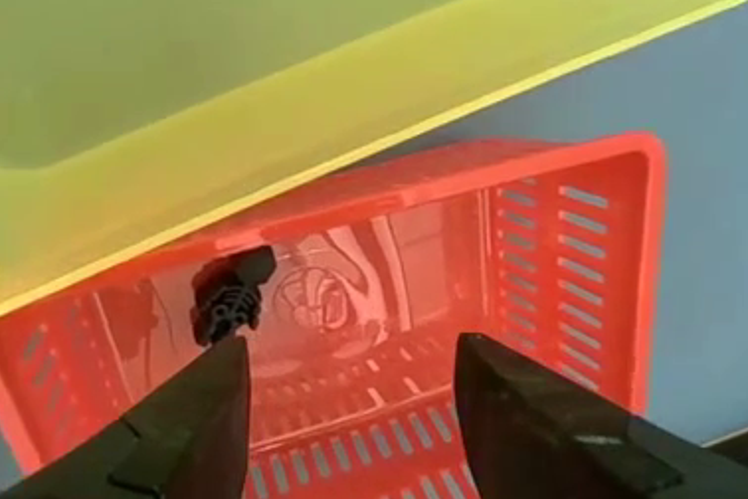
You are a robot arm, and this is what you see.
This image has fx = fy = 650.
Prompt: Advance the TCP 50 mm along its approach direction: would it remain short of the red basket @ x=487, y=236? Return JSON.
Response: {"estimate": true}

Prompt: What forward distance along the gripper's pointing direction separates the fingertips from the yellow tray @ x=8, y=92? In millimetres, please. Return JSON.
Response: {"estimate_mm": 66}

Prompt: Gripper-to-yellow tray alignment offset, please. In millimetres, please. Return JSON. Use signs: + is right and up.
Response: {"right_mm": -79, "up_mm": 41}

